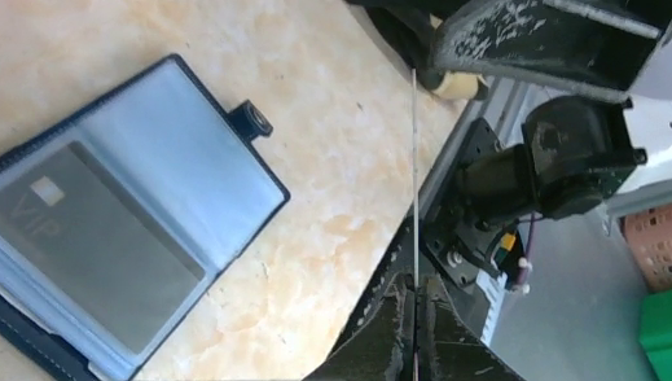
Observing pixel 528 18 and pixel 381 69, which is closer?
pixel 528 18

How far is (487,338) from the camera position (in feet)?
1.498

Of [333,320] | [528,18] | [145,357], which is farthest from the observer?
[333,320]

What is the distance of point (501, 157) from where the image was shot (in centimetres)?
46.3

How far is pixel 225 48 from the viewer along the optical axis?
0.362 m

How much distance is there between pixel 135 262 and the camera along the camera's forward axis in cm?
26.7

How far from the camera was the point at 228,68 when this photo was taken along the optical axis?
358 mm

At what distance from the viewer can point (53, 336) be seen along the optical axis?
0.239 metres

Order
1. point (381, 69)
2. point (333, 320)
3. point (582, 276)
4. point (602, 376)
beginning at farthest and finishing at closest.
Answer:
1. point (582, 276)
2. point (602, 376)
3. point (381, 69)
4. point (333, 320)

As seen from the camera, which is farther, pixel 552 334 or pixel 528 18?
pixel 552 334

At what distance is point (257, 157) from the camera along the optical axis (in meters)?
0.335

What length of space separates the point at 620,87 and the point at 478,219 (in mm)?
310

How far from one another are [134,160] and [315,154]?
0.439 ft

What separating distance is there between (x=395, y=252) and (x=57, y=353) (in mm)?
238

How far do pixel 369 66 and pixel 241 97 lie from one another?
145 mm

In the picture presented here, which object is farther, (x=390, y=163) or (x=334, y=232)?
(x=390, y=163)

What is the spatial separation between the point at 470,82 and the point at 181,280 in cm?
35.0

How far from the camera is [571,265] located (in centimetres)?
63.1

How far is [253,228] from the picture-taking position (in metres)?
0.319

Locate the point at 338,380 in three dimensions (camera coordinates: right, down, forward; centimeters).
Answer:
(0.0, 2.7, 7.9)

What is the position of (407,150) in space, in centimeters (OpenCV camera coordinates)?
(6.1, -3.3, 46.9)

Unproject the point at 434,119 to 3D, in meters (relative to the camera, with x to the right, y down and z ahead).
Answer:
(0.092, -0.065, 0.513)

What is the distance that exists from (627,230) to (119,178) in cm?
77.0
